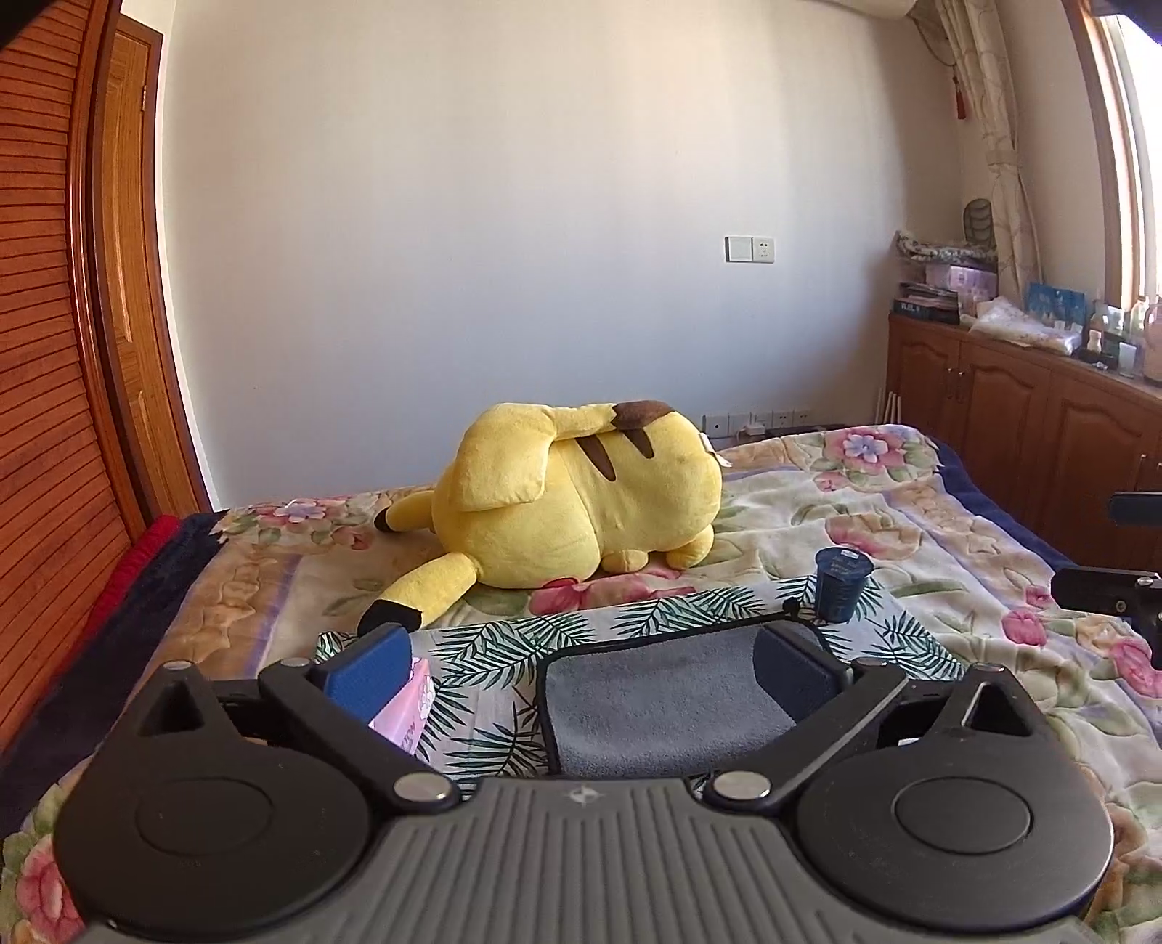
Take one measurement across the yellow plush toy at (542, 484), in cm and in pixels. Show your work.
True size ≈ 22.0 cm
Opposite edges: (525, 404), (563, 577)
Size in the image = sqrt((563 - 525)^2 + (577 - 404)^2) = 177 px
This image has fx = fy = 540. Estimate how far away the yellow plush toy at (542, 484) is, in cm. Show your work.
Distance = focal length * true size / size in the image = 540 * 22.0 / 177 = 67.1 cm
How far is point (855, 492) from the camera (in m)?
0.87
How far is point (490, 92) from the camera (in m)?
1.22
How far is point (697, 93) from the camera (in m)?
1.29
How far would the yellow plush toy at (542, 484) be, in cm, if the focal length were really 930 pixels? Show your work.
Distance = focal length * true size / size in the image = 930 * 22.0 / 177 = 115.6 cm
